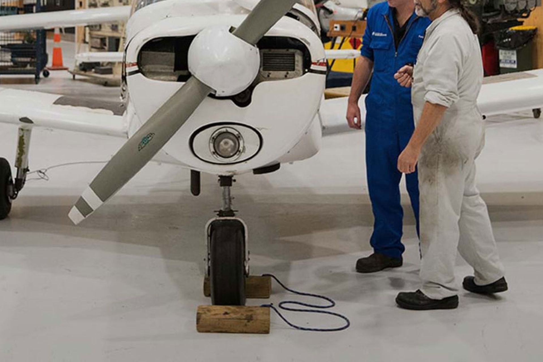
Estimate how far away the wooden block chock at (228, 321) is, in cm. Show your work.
Edge pixels: (195, 319), (270, 320)
Physical size ≈ 32.9 cm
Size in pixels = √((270 − 195)² + (320 − 319)²) = 75 px
Focal length ≈ 860 px
Distance from the camera = focal length × physical size ÷ size in pixels = 860 × 32.9 ÷ 75 = 377.3 cm
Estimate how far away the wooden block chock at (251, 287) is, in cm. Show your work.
Edge pixels: (203, 287), (271, 287)
Physical size ≈ 33.9 cm
Size in pixels = 271 − 203 = 68 px
Distance from the camera = focal length × physical size ÷ size in pixels = 860 × 33.9 ÷ 68 = 428.7 cm
